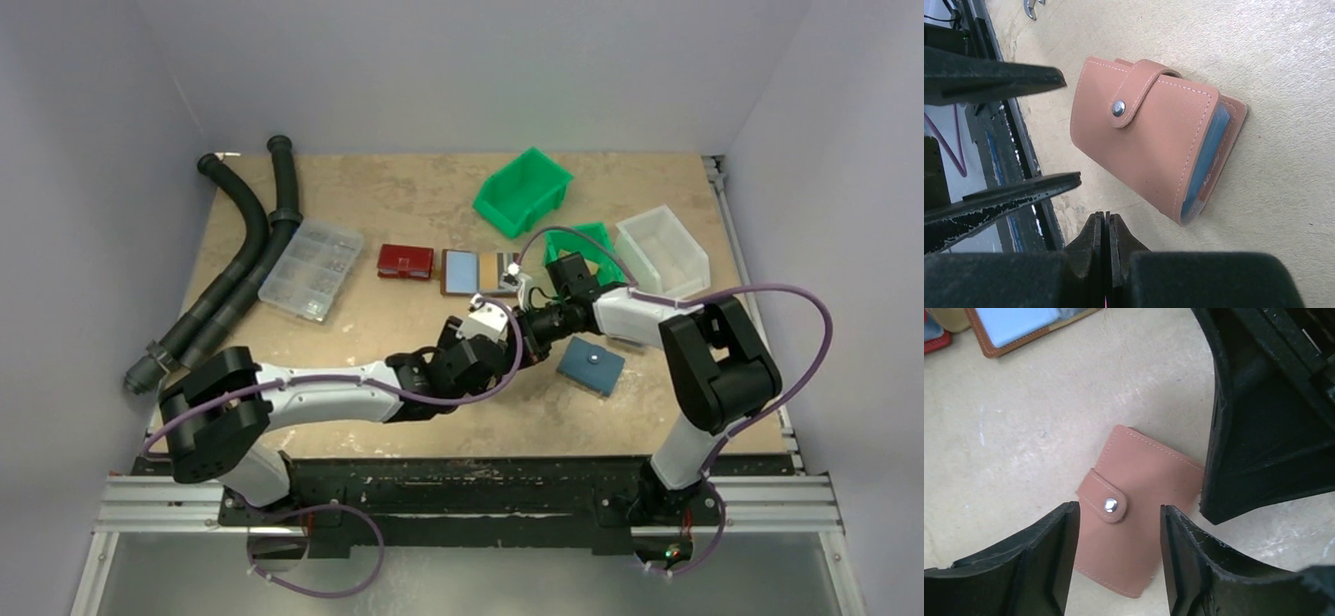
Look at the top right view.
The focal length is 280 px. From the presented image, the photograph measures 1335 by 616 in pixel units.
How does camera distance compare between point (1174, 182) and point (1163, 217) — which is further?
point (1163, 217)

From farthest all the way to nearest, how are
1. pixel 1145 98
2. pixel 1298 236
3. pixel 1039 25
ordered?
pixel 1039 25 > pixel 1145 98 > pixel 1298 236

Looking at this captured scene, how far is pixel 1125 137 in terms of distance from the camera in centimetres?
16.6

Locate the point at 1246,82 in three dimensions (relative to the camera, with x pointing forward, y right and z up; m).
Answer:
(0.145, 0.059, 0.036)

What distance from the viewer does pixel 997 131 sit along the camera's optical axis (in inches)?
14.48

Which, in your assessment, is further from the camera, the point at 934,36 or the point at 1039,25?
the point at 934,36

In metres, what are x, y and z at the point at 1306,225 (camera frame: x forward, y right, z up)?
(0.129, 0.079, -0.032)

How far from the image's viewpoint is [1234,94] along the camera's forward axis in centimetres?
14.9

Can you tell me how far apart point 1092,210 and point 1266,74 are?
0.542 feet

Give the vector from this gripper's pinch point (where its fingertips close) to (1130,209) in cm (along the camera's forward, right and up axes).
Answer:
(5.8, 1.3, -1.2)

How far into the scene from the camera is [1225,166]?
15.5 cm

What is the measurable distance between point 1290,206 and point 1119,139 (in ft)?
0.31

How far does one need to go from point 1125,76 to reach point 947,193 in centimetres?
12.2

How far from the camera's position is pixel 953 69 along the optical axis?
10.4 cm

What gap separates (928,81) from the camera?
99mm

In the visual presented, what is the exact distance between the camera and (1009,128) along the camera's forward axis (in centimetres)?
34.4

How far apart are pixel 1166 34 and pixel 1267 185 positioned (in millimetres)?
107

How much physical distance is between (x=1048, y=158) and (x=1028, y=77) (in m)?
0.17

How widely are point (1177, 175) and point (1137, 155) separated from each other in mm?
29

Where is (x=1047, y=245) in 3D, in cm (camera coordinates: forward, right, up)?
(29.1, -8.8, -9.8)

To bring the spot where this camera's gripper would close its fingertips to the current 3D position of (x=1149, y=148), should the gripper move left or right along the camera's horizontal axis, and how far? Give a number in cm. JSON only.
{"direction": "right", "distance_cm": 2.3}

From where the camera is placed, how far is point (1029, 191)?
0.391 feet

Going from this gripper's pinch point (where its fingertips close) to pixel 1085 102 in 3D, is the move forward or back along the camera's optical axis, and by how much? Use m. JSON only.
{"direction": "forward", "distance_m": 0.040}

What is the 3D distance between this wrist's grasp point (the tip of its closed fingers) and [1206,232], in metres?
0.06

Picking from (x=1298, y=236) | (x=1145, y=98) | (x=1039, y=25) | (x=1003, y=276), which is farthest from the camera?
(x=1039, y=25)

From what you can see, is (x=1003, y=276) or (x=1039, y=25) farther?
(x=1039, y=25)

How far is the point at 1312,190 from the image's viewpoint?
128 millimetres
